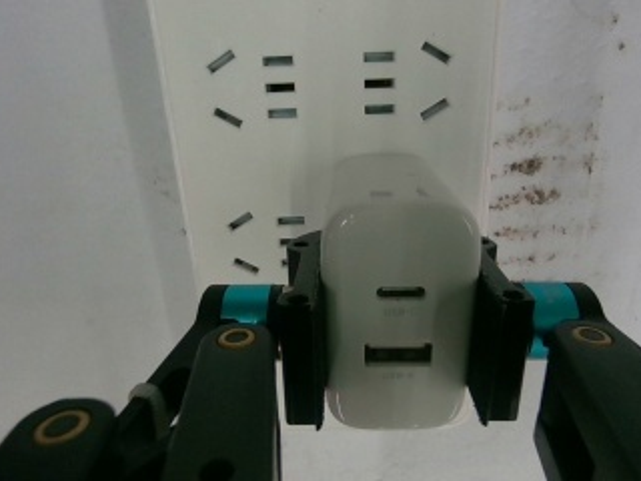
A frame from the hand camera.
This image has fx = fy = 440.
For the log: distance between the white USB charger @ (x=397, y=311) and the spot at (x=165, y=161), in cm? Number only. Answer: 10.2
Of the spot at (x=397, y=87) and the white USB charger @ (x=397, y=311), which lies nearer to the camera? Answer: white USB charger @ (x=397, y=311)
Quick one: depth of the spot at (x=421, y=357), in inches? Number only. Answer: 3.4
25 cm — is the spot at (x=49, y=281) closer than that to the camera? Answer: Yep.
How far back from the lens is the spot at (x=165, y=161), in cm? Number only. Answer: 14.8
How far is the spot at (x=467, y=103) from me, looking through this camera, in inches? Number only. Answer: 4.3
